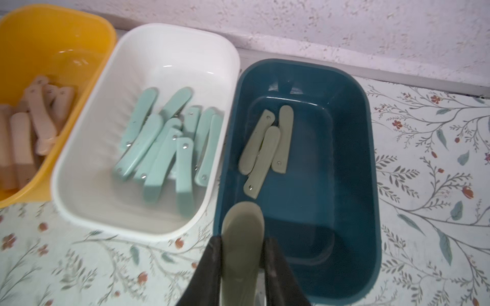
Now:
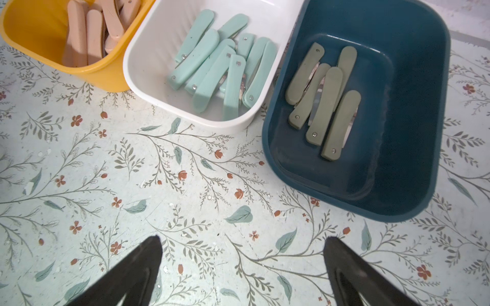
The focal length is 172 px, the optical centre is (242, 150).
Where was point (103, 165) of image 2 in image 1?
[47, 289]
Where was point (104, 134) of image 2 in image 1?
[45, 250]
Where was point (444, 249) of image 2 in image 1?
[407, 288]
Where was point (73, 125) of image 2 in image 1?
[4, 248]
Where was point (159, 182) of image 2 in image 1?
[117, 293]
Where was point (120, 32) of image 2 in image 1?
[51, 133]
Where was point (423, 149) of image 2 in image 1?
[366, 212]
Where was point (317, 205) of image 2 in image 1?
hidden
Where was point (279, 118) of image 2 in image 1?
[235, 189]
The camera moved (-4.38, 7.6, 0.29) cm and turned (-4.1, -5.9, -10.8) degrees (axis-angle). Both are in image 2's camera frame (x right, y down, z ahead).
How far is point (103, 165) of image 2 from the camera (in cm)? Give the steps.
Same point in image 1: (47, 289)
Lens distortion: small, but non-square pixels can throw off triangulation
Depth by eye ≈ 23.3 cm
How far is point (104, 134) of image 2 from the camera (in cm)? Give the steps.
Same point in image 1: (45, 250)
Lens distortion: small, but non-square pixels can throw off triangulation
Depth by eye ≈ 24.3 cm
